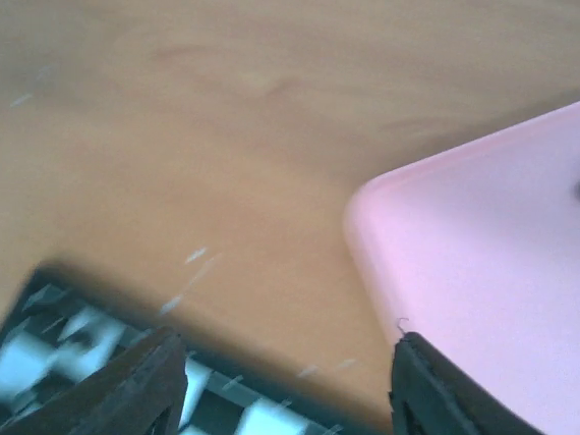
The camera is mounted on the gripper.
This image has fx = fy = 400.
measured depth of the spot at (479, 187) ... 271 millimeters
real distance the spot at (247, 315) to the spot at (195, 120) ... 152 millimeters
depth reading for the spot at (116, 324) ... 254 millimeters
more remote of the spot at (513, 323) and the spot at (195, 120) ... The spot at (195, 120)
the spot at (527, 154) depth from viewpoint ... 275 millimeters
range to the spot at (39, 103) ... 323 millimeters
